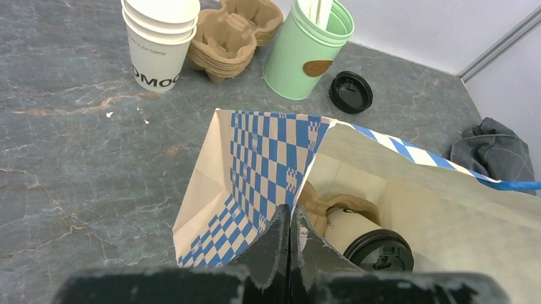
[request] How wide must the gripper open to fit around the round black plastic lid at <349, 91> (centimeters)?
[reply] 9.2cm
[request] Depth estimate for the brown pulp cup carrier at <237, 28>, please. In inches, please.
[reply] 20.2in
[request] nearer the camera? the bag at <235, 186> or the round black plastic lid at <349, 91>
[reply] the bag
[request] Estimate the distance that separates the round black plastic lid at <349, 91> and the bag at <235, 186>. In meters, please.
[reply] 0.470m
